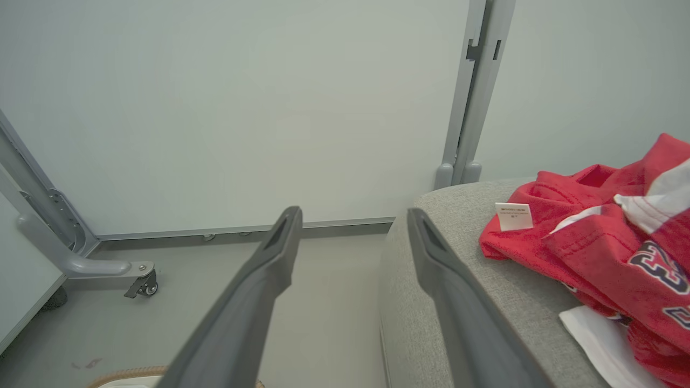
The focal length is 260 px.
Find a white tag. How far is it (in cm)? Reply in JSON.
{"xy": [512, 216], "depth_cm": 23.4}
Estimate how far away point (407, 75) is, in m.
0.520
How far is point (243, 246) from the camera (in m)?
0.759
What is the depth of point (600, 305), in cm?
18.1
